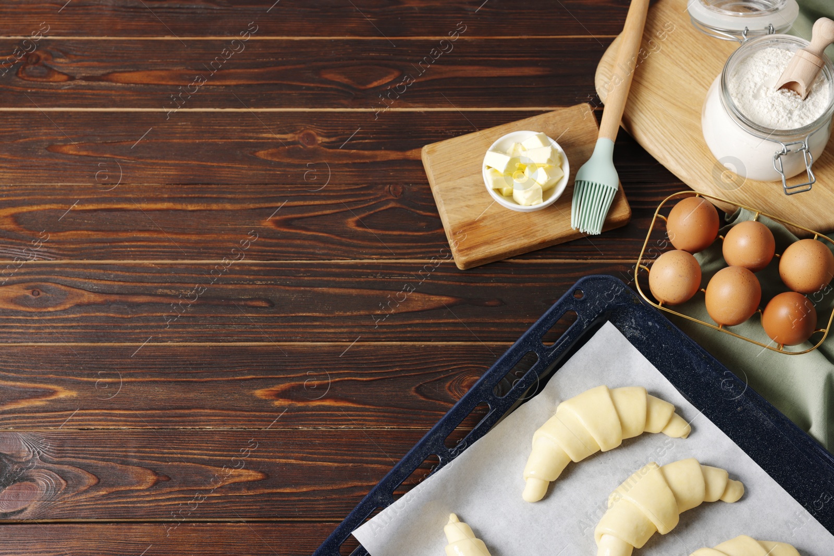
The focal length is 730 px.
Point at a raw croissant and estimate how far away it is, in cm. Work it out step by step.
Location: (596, 431)
Endpoints: (524, 469), (669, 403)
Apparent span = √((669 - 524)² + (469 - 403)²) = 159 px
True span ≈ 12.3 cm
Depth = focal length · true span / apparent span = 730 · 12.3 / 159 = 56.5 cm
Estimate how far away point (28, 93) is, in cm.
72.5
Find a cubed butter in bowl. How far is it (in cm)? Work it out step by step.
Location: (525, 171)
Endpoints: (483, 170), (569, 172)
Apparent span = √((569 - 483)² + (172 - 170)²) = 86 px
True span ≈ 7.4 cm
Depth = focal length · true span / apparent span = 730 · 7.4 / 86 = 62.8 cm
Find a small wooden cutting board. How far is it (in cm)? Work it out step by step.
Location: (494, 220)
Endpoints: (440, 217), (592, 151)
Apparent span = √((592 - 440)² + (217 - 151)²) = 166 px
True span ≈ 14.8 cm
Depth = focal length · true span / apparent span = 730 · 14.8 / 166 = 65.1 cm
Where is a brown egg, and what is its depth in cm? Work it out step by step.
Location: (732, 296)
Endpoints: (716, 322), (748, 270)
Apparent span = √((748 - 716)² + (322 - 270)²) = 61 px
True span ≈ 4.8 cm
Depth = focal length · true span / apparent span = 730 · 4.8 / 61 = 57.4 cm
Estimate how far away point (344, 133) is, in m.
0.70
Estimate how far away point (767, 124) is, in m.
0.56
